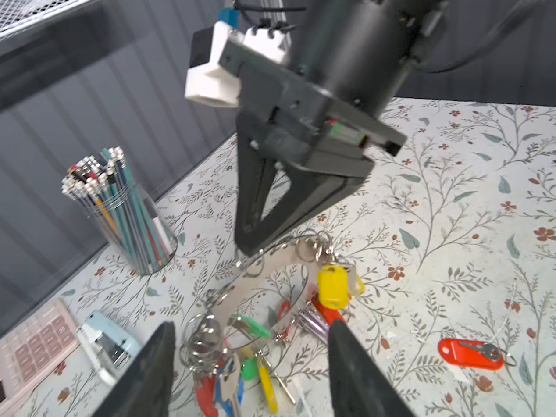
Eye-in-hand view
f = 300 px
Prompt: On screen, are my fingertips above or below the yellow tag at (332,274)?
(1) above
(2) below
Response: 2

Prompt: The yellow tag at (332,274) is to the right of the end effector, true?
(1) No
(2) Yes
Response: 2

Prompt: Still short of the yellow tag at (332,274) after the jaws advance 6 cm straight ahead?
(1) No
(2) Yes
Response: 2

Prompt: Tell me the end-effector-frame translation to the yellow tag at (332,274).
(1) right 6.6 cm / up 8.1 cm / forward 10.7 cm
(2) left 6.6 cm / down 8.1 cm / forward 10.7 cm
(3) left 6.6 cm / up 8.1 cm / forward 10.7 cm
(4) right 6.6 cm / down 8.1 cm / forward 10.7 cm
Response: 4

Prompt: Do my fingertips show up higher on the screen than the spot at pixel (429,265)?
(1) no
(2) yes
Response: 1

